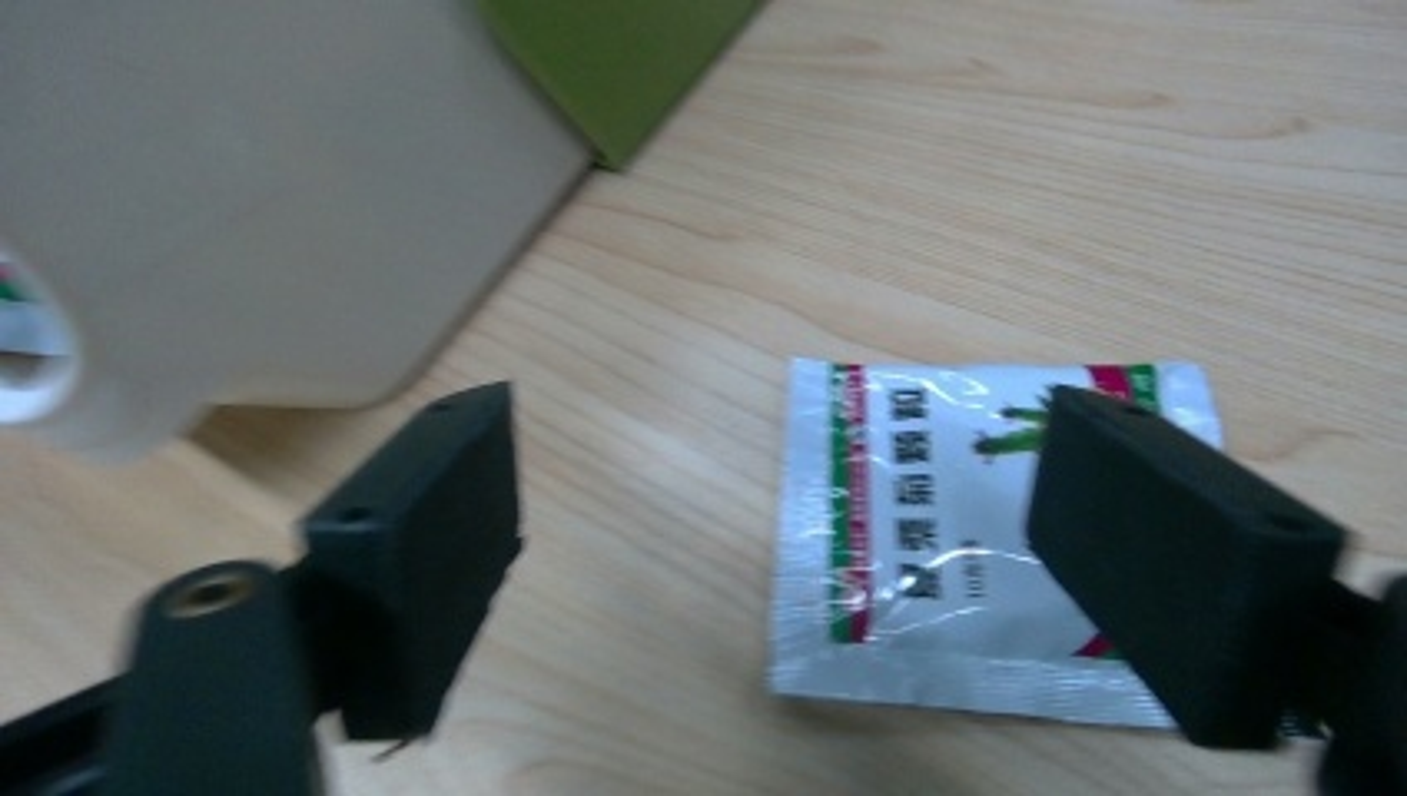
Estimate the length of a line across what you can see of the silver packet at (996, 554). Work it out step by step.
Actual size ≈ 6.6 cm
Opposite edges: (985, 710), (1010, 366)
Size in pixels = sqrt((1010 - 985)^2 + (710 - 366)^2) = 345 px
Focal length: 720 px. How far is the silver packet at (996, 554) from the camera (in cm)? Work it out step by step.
Depth = focal length * actual size / size in pixels = 720 * 6.6 / 345 = 13.8 cm
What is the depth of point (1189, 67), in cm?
20.6
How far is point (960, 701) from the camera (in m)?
0.12
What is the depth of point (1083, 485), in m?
0.08
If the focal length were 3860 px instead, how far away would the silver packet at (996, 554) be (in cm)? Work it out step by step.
Depth = focal length * actual size / size in pixels = 3860 * 6.6 / 345 = 73.8 cm
